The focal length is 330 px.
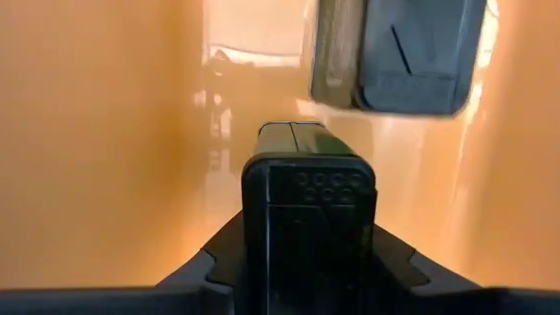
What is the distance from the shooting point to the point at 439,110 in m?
0.082

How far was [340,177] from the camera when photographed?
7.0cm

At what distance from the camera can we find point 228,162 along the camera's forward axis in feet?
0.541

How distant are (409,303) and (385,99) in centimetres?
4.7

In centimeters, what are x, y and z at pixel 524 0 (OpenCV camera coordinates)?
(10.7, -6.9, 14.7)

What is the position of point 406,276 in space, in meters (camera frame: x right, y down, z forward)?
(0.025, 0.023, 0.063)

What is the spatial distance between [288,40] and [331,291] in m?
0.117

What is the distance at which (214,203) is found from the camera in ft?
0.555

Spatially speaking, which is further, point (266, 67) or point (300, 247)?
point (266, 67)

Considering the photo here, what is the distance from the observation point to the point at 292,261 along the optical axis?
7.2 centimetres

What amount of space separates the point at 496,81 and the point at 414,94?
10.7 centimetres

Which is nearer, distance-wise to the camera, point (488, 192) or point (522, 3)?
point (522, 3)

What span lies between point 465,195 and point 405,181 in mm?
33

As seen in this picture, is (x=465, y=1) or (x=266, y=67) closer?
(x=465, y=1)

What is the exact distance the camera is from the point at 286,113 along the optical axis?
0.527 ft

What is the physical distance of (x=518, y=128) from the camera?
154 mm

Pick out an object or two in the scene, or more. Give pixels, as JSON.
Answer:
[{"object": "yellow bin", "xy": [77, 135]}]

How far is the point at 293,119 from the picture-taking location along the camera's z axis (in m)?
0.161
